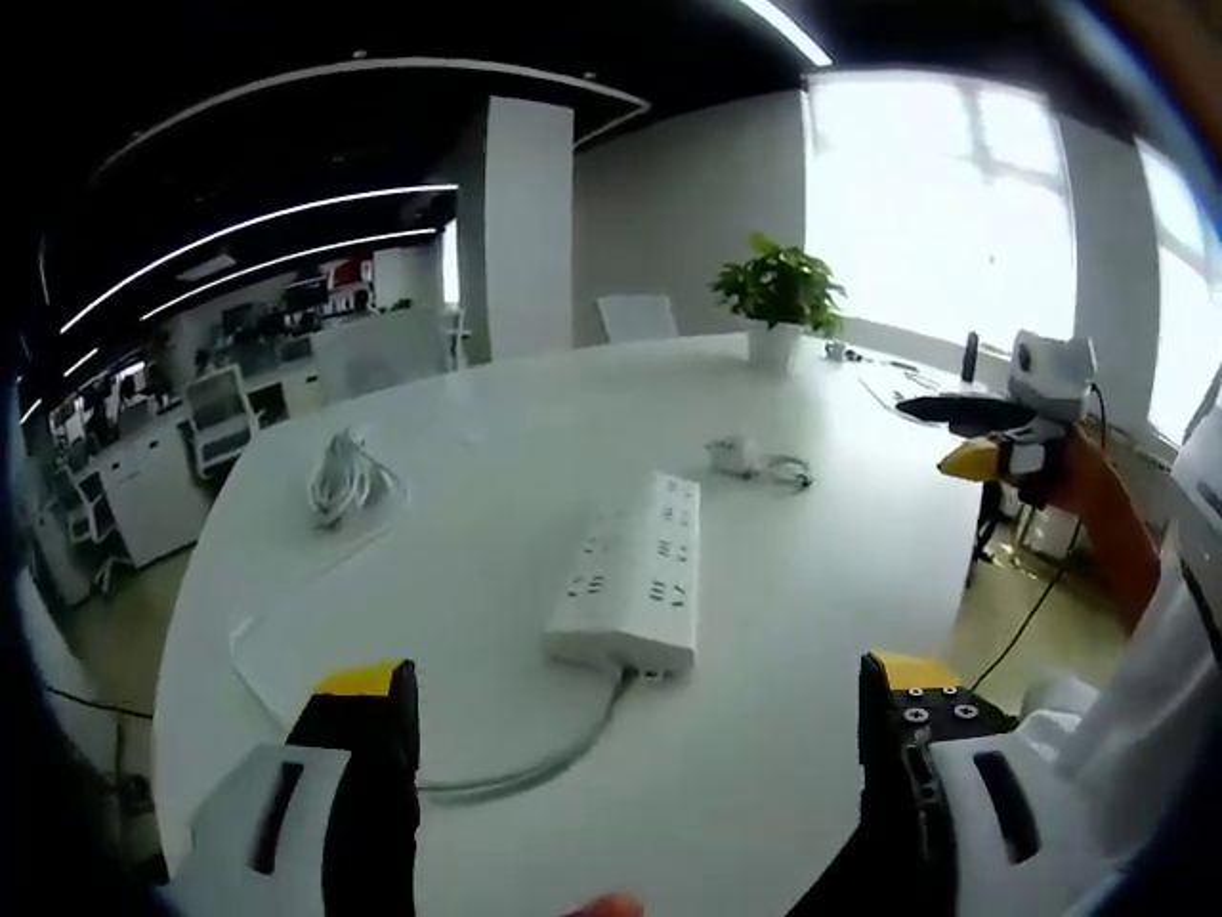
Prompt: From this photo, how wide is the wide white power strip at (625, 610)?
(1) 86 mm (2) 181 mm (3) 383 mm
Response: (1)

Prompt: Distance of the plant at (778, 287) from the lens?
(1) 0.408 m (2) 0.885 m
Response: (2)

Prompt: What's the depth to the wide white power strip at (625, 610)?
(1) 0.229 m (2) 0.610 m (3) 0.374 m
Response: (1)

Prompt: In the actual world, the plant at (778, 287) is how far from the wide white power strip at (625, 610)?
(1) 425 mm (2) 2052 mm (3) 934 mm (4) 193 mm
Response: (3)

